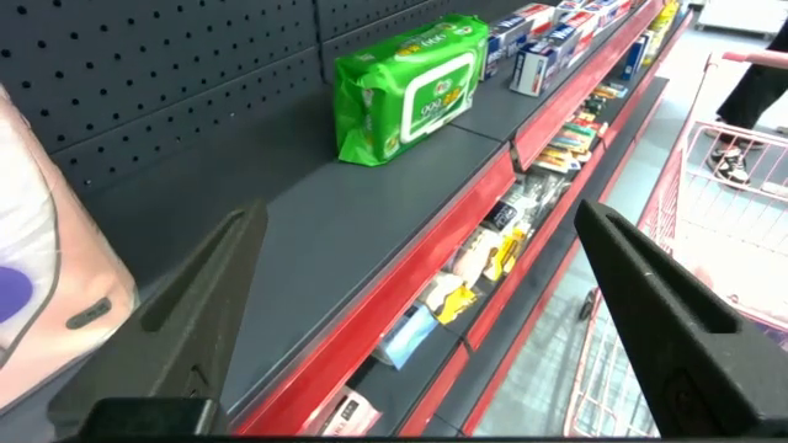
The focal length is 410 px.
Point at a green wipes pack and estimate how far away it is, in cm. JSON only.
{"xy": [408, 86], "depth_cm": 39.2}
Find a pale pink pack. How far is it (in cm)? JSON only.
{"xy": [56, 277], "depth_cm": 24.6}
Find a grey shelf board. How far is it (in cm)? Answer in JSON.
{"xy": [357, 234], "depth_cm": 36.5}
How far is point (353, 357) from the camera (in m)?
0.32
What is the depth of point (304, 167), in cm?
44.4
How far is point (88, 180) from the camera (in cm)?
41.4
